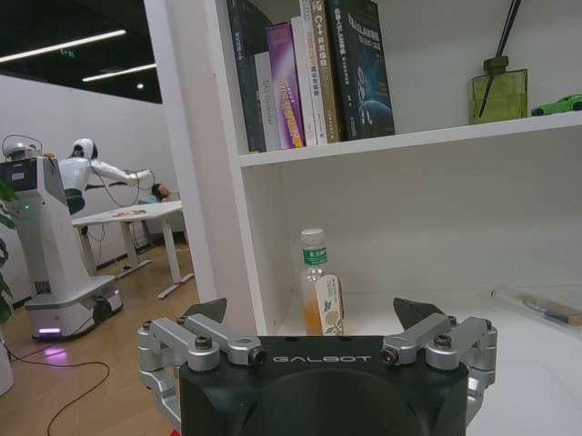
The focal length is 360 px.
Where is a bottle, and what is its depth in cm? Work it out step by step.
Position in the image: (320, 288)
Edges: (299, 285), (338, 279)
Size in pixels = sqrt((338 - 299)^2 + (285 - 279)^2) = 39 px
Real size ≈ 6.9 cm
Depth = focal length * real size / size in pixels = 360 * 6.9 / 39 = 63.7 cm
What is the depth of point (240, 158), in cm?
57.4
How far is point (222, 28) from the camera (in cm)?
55.1
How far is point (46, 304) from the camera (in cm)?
245.5
